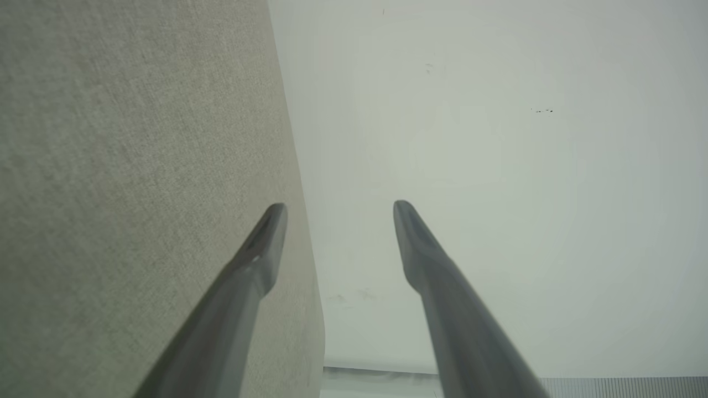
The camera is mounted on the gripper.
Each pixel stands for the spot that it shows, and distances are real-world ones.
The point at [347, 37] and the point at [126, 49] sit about 19 in from each other.
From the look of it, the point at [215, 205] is 8 in from the camera.
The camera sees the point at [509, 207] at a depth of 28 in.
